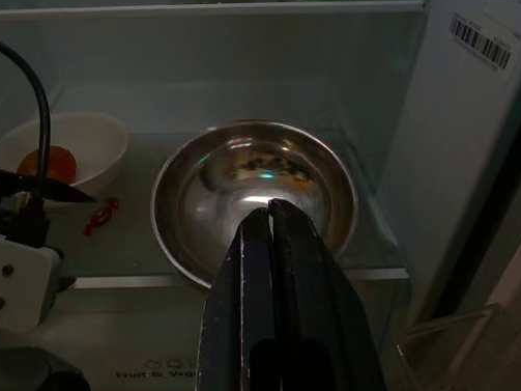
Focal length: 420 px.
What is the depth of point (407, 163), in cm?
36.5
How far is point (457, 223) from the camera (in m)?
0.30
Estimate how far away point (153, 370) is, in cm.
46.1
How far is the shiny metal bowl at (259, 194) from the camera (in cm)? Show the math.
Real span ≈ 17.9 cm
Endpoints: (152, 223), (347, 172)
Span in pixels = sqrt((347 - 152)^2 + (223 - 172)^2) = 202 px
Depth = focal length * real span / span in pixels = 420 * 17.9 / 202 = 37.2 cm
